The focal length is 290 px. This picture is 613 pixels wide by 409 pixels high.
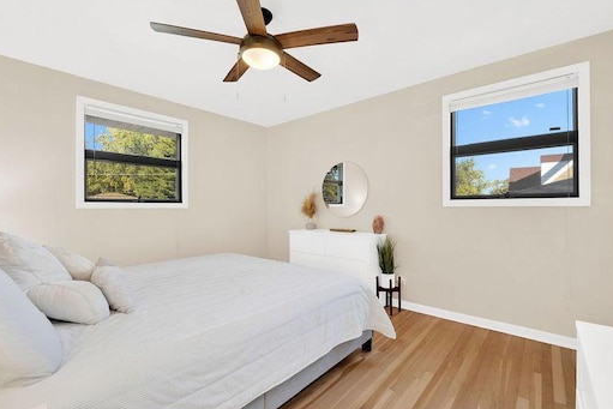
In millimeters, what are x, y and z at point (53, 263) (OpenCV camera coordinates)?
(-1344, 315, 1607)

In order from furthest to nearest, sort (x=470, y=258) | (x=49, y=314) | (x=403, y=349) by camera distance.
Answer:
(x=470, y=258)
(x=403, y=349)
(x=49, y=314)

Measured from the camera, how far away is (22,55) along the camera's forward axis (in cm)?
266

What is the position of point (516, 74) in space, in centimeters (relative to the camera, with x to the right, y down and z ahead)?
(188, -115, 247)

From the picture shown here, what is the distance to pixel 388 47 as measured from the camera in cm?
240

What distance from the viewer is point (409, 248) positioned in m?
3.14

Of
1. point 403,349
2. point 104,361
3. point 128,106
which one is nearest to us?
point 104,361

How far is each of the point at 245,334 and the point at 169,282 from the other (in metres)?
1.05

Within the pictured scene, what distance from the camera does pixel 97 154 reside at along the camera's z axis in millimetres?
3225

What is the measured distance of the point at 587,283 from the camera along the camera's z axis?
2152 mm

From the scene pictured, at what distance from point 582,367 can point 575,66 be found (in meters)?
2.41

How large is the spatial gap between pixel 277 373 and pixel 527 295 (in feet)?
7.45

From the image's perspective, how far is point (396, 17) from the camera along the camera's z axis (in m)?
2.02

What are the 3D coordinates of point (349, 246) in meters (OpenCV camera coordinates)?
(0.50, 0.48, 3.26)

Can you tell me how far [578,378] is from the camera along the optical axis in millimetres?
1014

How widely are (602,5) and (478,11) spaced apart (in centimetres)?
80

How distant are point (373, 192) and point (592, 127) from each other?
1.99m

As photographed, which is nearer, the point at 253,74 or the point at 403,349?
the point at 403,349

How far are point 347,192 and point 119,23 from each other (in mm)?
2722

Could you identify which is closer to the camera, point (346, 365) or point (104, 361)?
point (104, 361)

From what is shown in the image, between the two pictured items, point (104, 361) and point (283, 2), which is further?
point (283, 2)

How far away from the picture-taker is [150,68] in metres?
2.84

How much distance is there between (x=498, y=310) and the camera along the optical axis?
2549mm
